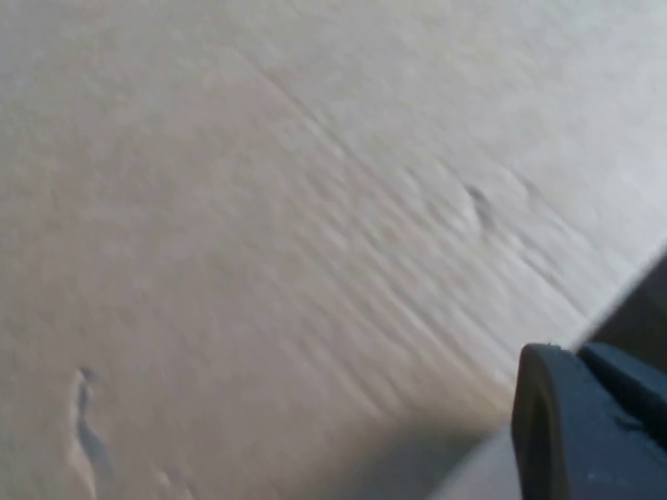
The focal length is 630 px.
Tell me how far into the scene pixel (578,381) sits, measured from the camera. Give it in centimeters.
That's 9.7 cm.
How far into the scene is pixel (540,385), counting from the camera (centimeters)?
10.2 cm.
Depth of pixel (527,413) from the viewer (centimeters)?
11.0 cm or so.
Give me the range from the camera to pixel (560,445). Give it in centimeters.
Estimated at 8.1 cm.
